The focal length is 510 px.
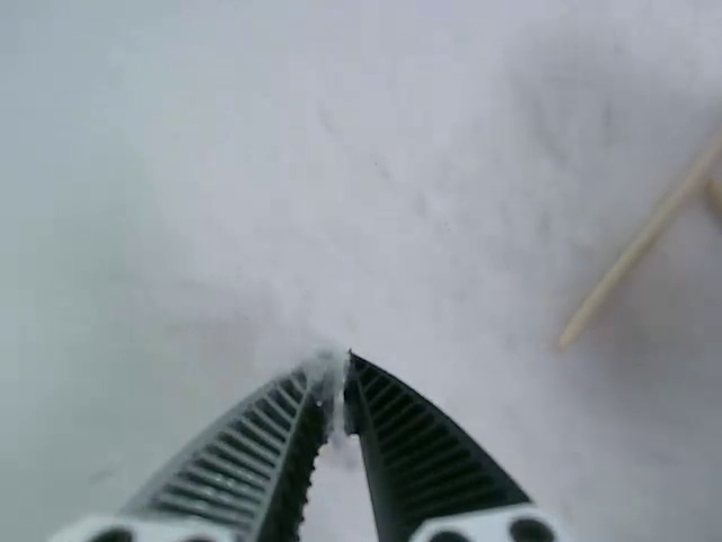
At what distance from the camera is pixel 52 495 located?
8.01 inches

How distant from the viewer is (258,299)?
0.200 metres

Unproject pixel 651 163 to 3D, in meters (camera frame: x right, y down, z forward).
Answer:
(0.100, -0.038, 0.177)

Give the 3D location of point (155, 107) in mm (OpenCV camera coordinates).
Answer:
(-92, -73, 227)

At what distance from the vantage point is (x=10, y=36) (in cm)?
25.5

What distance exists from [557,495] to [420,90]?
0.153 meters

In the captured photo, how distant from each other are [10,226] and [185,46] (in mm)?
114

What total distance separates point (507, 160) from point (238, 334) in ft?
0.399

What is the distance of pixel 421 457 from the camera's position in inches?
3.72

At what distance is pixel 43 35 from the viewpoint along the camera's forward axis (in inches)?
9.83

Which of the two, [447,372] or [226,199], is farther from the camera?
[226,199]

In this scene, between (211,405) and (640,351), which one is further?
(211,405)

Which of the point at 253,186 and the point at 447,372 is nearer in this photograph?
the point at 447,372

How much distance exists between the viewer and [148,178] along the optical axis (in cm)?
22.1

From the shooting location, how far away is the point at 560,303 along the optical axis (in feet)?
0.577

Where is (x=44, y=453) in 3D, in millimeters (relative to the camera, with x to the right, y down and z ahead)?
(-129, 74, 208)

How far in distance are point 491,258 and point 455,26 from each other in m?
0.095

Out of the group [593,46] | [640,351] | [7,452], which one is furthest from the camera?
[7,452]

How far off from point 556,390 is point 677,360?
0.127 feet

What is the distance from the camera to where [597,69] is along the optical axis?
0.188 metres

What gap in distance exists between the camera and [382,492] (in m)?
0.090

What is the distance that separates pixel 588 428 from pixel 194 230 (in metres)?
0.165

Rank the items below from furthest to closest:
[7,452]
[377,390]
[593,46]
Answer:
1. [7,452]
2. [593,46]
3. [377,390]
